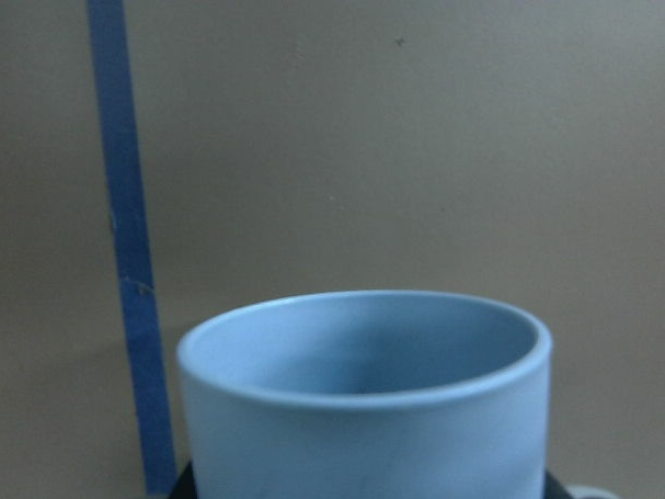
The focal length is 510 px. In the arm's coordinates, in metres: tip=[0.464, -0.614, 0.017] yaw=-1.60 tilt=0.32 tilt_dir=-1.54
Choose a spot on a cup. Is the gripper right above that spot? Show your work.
Cup: pixel (356, 408)
Spot straight below the gripper: (333, 425)
Offset right in the picture ≈ -0.020 m (measured in the arm's xy plane; from this camera angle, the point appears right of the landing spot)
Offset up in the picture ≈ 0.033 m
Picture right, in the arm's axes = (cos(yaw), sin(yaw)) = (cos(-1.60), sin(-1.60)) = (-0.029, -1.000)
Picture up, in the arm's axes = (-sin(yaw), cos(yaw)) = (1.000, -0.029)
Move = offset right × picture right + offset up × picture up = -0.020 × (-0.029, -1.000) + 0.033 × (1.000, -0.029) = (0.034, 0.019) m
New position = tip + move = (0.464, -0.614) + (0.034, 0.019) = (0.498, -0.595) m
Length of the move = √(0.034² + 0.019²) = 0.039 m
Lined up (within 0.02 m)? 0.039 ≥ 0.02, so no
